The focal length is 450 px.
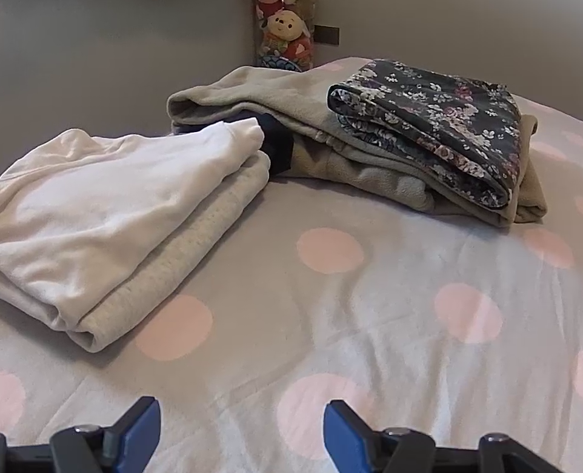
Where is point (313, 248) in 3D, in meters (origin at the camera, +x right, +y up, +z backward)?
(0.022, -0.012, -0.453)

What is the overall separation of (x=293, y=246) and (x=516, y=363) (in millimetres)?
241

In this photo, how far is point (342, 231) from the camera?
479mm

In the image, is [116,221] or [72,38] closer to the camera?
[116,221]

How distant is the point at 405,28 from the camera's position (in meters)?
1.761

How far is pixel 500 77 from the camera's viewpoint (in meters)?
1.641

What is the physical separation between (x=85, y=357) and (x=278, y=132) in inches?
12.90

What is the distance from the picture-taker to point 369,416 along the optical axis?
11.96 inches

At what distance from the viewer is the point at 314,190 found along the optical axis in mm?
541

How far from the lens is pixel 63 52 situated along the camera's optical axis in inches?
46.44

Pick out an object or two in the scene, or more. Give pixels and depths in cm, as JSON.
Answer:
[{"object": "white garment", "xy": [106, 220], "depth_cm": 36.5}]

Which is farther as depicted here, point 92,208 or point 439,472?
point 92,208

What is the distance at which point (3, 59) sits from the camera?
1009mm

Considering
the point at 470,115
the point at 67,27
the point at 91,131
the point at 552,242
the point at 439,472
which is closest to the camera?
the point at 439,472

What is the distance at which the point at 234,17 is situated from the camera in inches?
70.94

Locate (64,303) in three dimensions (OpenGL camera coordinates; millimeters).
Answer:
(-166, -46, -302)

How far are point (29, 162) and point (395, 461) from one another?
477 millimetres

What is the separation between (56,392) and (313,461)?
0.662 feet
